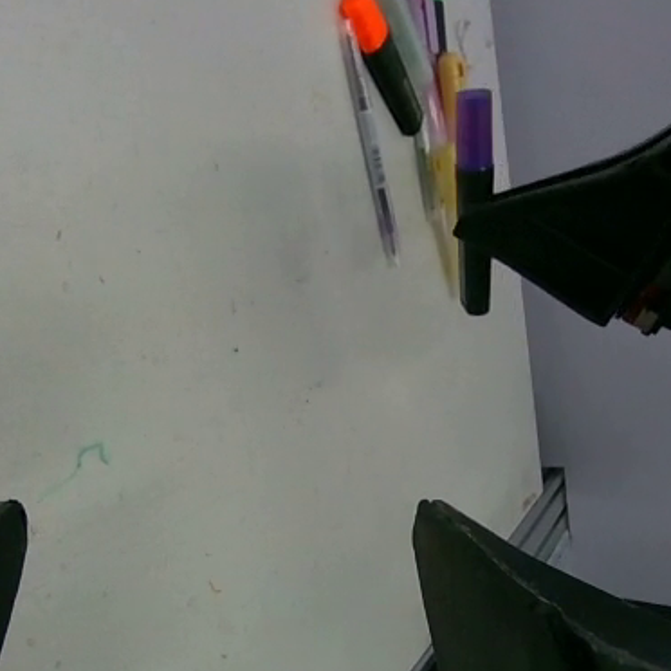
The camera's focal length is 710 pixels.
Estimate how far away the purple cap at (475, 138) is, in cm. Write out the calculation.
True span ~ 3.4 cm
Edges: (475, 89), (475, 170)
Apparent span = 170 - 89 = 81 px
Depth = focal length * true span / apparent span = 710 * 3.4 / 81 = 29.8 cm
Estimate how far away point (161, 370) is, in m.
0.296
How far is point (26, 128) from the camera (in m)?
0.245
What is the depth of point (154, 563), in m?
0.289
